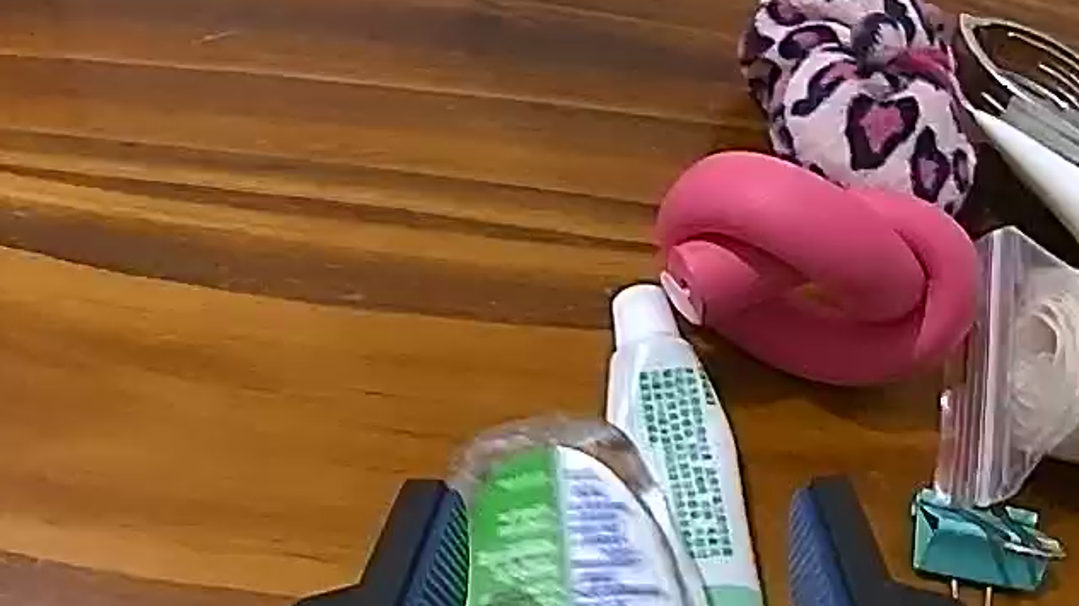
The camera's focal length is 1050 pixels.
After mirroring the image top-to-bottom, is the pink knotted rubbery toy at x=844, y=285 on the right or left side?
right
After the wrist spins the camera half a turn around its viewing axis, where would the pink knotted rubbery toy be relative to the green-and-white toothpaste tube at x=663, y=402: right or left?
left
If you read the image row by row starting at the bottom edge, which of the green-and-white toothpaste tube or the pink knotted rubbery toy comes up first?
the green-and-white toothpaste tube
